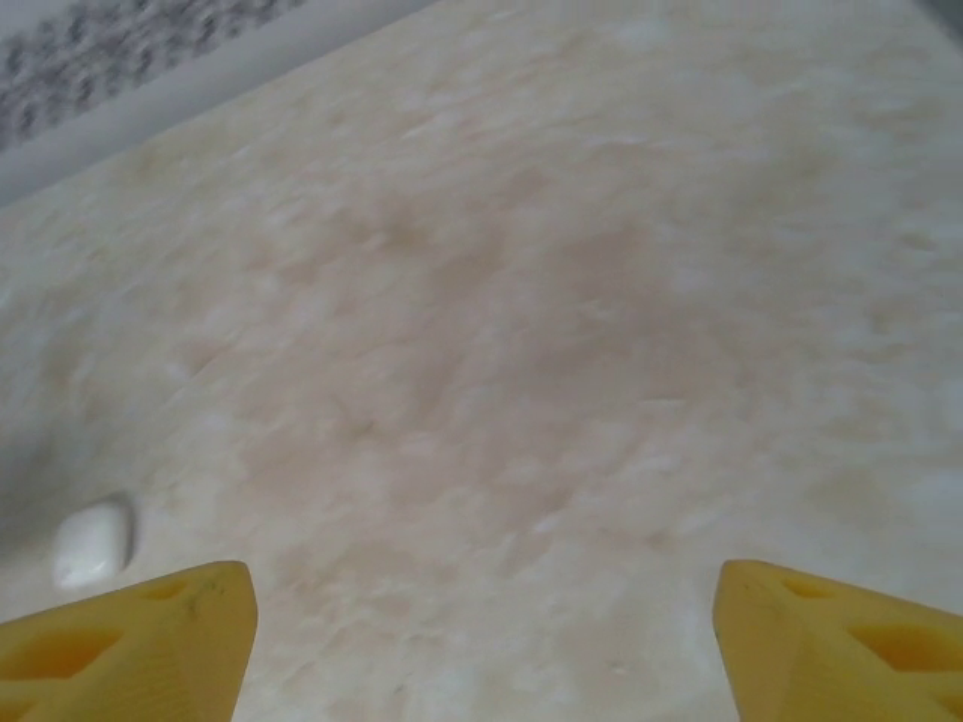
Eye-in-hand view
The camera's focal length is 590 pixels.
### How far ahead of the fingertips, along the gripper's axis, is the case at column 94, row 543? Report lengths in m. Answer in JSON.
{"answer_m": 0.199}

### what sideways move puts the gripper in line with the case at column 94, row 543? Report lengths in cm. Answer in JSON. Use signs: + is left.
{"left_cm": 22.9}

